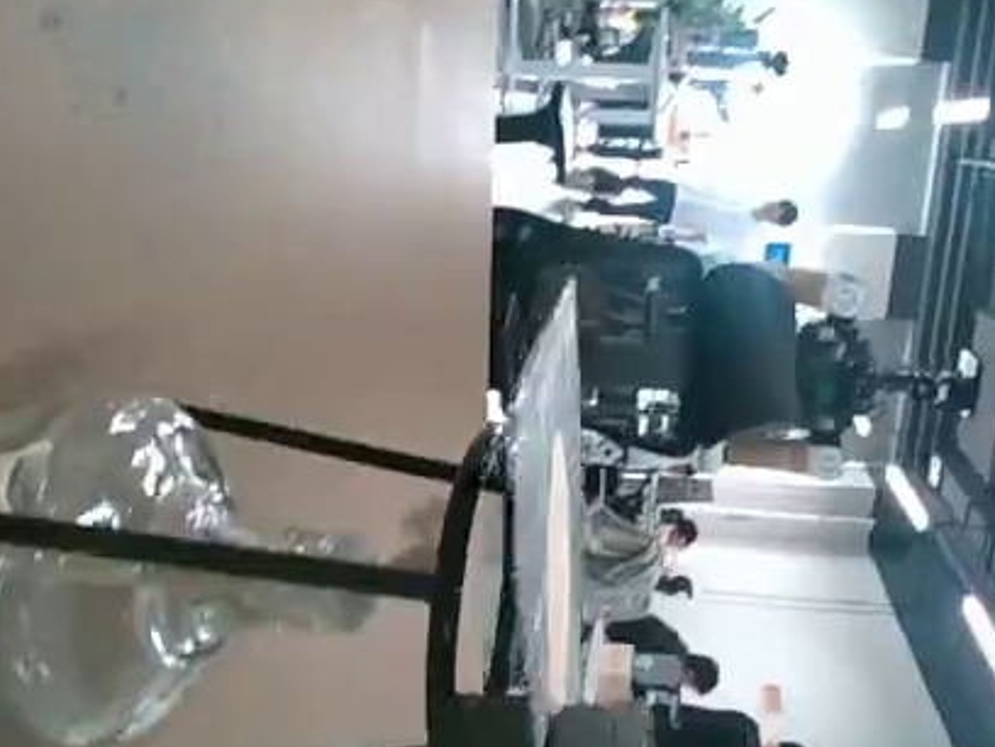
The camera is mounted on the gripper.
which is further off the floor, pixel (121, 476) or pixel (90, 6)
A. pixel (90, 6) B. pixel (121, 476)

B. pixel (121, 476)

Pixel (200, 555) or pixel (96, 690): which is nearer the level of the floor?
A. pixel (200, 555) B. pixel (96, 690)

B. pixel (96, 690)

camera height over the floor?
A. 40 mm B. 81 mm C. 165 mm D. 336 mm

C. 165 mm

